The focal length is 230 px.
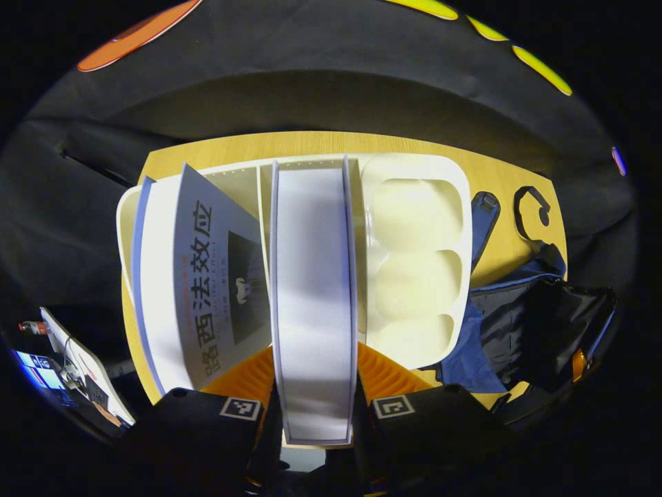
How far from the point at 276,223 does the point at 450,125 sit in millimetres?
379

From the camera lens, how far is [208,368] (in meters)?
0.095

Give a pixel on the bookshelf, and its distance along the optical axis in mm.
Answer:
(416, 262), 159 mm

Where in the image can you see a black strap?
(518, 215)

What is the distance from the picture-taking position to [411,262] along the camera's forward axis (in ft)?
0.518

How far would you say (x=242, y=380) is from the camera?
0.081m

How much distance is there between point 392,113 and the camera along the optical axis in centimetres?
28.1

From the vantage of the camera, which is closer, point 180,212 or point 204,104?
point 180,212

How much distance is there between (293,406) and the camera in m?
0.083

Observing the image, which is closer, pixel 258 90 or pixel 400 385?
pixel 400 385

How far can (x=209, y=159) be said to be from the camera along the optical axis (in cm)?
33.1

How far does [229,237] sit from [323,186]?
3.45 inches

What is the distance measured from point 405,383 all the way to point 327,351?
0.044m

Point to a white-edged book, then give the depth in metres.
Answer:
(313, 304), 0.094 metres

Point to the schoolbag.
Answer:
[534, 324]

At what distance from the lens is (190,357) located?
3.21 inches

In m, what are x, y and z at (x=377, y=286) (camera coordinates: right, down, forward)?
(0.034, 0.032, 0.156)

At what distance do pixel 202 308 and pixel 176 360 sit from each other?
0.039 m

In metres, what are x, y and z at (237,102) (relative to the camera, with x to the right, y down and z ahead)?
(-0.142, -0.263, 0.247)

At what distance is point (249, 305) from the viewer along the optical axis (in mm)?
174
